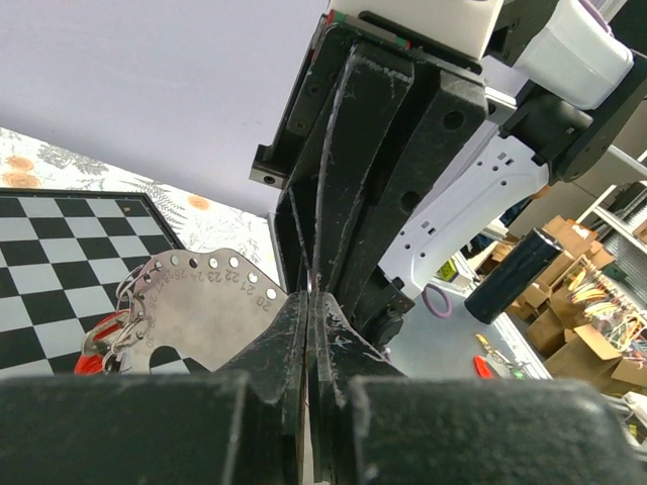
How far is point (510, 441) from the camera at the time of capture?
0.099 feet

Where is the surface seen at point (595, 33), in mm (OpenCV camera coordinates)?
(208, -159, 332)

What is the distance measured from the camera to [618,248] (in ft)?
12.459

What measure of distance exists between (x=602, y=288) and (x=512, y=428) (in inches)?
146.96

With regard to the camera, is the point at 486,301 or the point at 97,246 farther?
the point at 486,301

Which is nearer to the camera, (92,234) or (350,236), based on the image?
(350,236)

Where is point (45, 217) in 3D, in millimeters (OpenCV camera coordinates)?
(-301, -27, 465)

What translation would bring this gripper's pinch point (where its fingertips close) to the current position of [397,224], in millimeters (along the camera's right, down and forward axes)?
(33, -27, 23)

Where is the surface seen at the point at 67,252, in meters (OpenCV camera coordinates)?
(-0.264, 0.010, 0.442)

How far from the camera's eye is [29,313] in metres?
0.367

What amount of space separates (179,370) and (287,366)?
13.96 inches

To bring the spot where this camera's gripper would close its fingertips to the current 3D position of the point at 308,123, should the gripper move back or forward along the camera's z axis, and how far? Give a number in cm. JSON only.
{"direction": "forward", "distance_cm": 2.7}

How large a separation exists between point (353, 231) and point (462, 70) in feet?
0.232

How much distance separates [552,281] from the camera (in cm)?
339.5

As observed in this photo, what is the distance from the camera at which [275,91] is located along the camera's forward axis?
0.664 metres

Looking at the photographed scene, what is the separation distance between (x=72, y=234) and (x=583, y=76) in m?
0.515

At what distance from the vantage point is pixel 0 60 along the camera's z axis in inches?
21.96

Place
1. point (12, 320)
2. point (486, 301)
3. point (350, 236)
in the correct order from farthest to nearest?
point (486, 301), point (12, 320), point (350, 236)

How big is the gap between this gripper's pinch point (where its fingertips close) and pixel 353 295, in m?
0.033

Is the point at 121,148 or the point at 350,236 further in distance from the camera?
the point at 121,148

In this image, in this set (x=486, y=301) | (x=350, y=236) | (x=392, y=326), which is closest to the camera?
(x=350, y=236)

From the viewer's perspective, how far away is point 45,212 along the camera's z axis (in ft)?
1.543

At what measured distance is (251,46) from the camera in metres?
0.618

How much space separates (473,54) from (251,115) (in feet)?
1.834

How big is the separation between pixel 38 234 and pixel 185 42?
0.326 m

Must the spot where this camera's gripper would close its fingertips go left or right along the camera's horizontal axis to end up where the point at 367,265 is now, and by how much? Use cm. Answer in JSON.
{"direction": "right", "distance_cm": 2.1}

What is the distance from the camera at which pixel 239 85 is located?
0.647m
